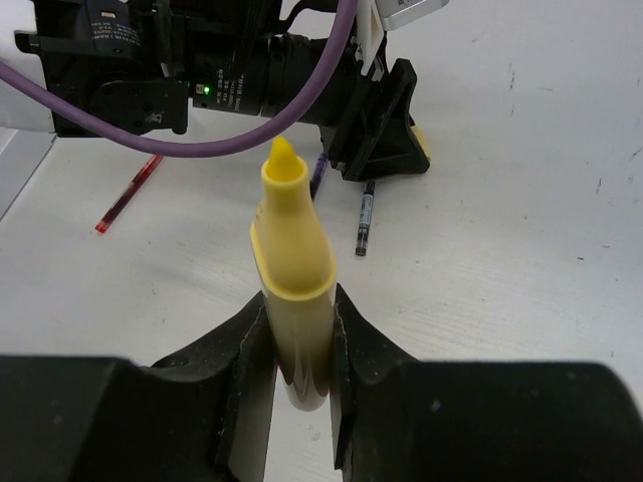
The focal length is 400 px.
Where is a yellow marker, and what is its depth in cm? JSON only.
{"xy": [291, 246], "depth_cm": 6.7}
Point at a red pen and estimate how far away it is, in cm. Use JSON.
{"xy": [119, 203], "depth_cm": 43.4}
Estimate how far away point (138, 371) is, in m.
0.041
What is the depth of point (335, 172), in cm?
39.1
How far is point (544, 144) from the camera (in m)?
0.351
